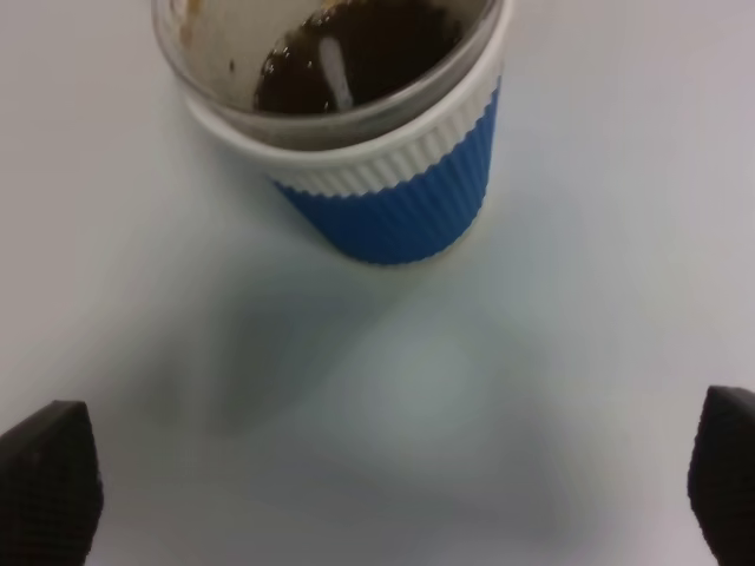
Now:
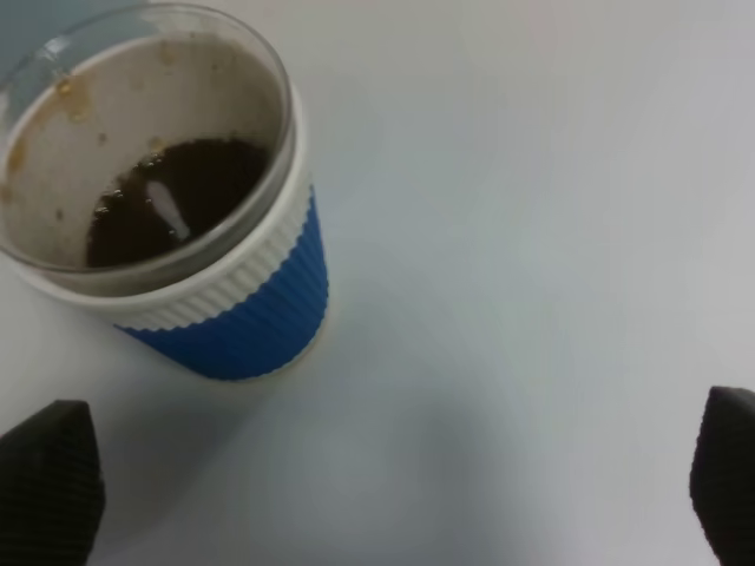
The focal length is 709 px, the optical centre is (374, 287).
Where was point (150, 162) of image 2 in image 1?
[319, 19]
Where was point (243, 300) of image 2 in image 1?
[409, 179]
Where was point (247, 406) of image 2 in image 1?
[383, 292]
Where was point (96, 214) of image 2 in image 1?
[263, 72]
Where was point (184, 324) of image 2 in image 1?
[344, 194]
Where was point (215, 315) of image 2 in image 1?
[377, 190]
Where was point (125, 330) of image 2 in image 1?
[283, 190]
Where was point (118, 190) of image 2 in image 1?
[286, 48]
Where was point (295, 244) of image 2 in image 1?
[473, 127]
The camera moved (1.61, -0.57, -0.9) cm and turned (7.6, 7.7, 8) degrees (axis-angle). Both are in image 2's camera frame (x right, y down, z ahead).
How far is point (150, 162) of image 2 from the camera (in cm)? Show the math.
Match in image 1: (319, 19)
Lens distortion: small
Without the rotation = (319, 19) rotated by (-7.6, -7.7, -8) degrees = (196, 134)
Shift in x = 196 - 150 = 46 px
Pixels from centre = 196 - 374 = -178 px
Depth = (focal length × move right - pixels from centre × move ahead) / shift = (709 × 1.61 - (-178) × (-0.9)) / 46 = (1141.49 - 160.2) / 46 = 981.29 / 46 = 21.3 cm
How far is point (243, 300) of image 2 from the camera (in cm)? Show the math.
Match in image 1: (409, 179)
Lens distortion: small
Without the rotation = (409, 179) rotated by (-7.6, -7.7, -8) degrees = (305, 276)
Shift in x = 305 - 243 = 62 px
Pixels from centre = 305 - 374 = -69 px
Depth = (focal length × move right - pixels from centre × move ahead) / shift = (709 × 1.61 - (-69) × (-0.9)) / 62 = (1141.49 - 62.1) / 62 = 1079.39 / 62 = 17.4 cm
